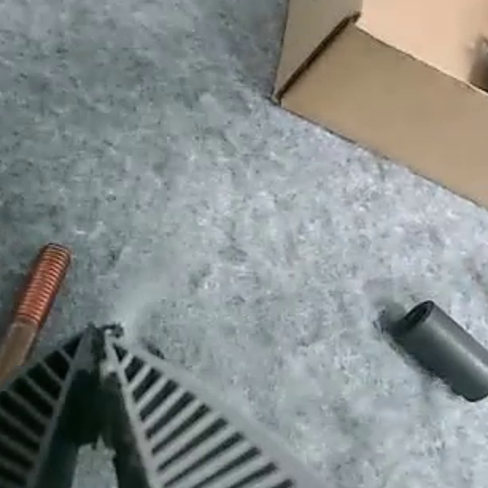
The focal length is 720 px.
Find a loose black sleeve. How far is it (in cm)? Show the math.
Pixel: (444, 348)
Edges: (428, 372), (464, 331)
Apparent size = sqrt((464 - 428)^2 + (372 - 331)^2) = 55 px
True size: about 1.8 cm
Distance = focal length * true size / apparent size = 720 * 1.8 / 55 = 23.6 cm
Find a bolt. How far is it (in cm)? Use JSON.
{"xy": [27, 310], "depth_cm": 19.9}
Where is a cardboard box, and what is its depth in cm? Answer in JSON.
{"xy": [428, 143], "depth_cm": 27.8}
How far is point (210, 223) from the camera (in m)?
0.245
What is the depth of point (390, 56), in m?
0.247
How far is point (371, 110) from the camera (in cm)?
27.0
